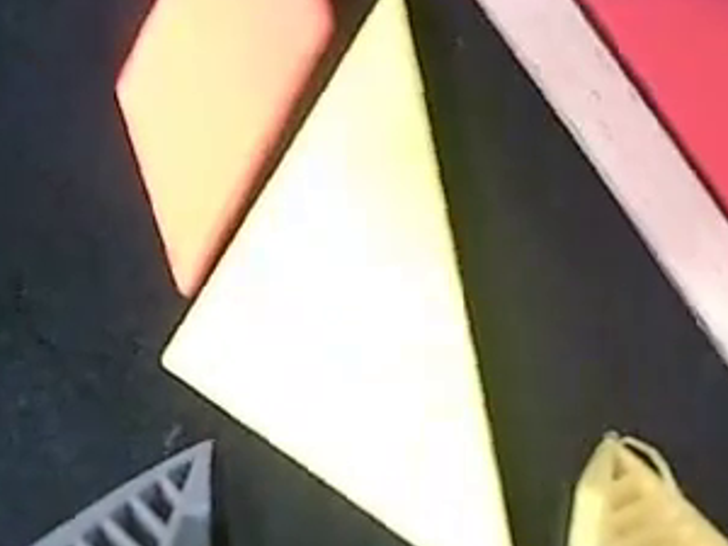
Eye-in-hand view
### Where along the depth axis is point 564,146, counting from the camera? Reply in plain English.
Depth: 16.8 centimeters.

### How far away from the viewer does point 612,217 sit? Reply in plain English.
Point 612,217 sits about 16.8 centimeters away.

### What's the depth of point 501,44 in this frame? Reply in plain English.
Its depth is about 16.7 centimeters.

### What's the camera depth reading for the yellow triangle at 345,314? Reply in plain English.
Approximately 16.6 centimeters.

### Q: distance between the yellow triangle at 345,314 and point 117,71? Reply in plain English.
They're about 5.3 centimeters apart.

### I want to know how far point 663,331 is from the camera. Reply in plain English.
Roughly 16.9 centimeters.

